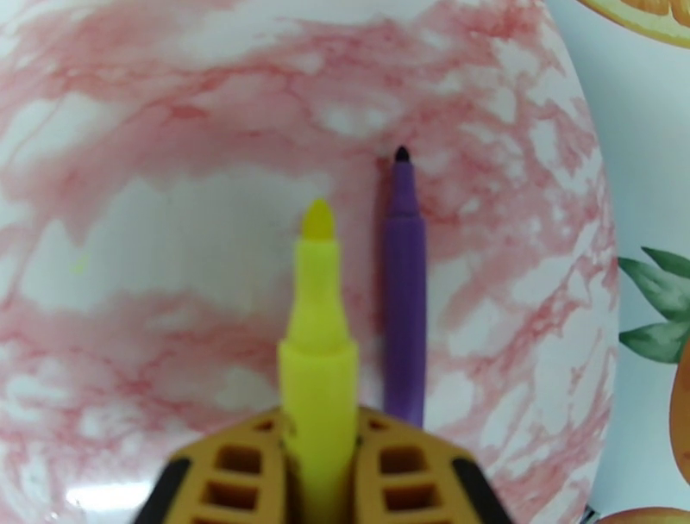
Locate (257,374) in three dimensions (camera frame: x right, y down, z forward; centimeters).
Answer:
(-2.2, 4.1, 11.1)

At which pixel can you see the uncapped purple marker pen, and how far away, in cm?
[404, 293], 11.5 cm

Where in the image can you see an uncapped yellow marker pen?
(317,327)

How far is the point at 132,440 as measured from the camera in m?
0.096

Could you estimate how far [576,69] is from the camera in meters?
0.218

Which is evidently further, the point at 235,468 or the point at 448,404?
the point at 448,404

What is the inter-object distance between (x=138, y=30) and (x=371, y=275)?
0.125 metres

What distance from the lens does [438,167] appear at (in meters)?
0.135

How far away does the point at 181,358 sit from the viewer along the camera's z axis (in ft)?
0.341

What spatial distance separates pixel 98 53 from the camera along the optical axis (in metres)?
0.094

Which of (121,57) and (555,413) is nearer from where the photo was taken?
(121,57)

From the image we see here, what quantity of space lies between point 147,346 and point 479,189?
14.1 centimetres

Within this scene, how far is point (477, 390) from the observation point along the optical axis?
0.463 ft

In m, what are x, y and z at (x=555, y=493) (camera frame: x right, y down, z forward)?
(0.174, 0.185, 0.174)

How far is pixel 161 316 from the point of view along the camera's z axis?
0.336 feet

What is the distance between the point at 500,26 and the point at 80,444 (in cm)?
28.0

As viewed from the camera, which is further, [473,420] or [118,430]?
[473,420]

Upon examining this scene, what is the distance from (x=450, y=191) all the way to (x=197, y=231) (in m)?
0.096

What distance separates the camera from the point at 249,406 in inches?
4.33
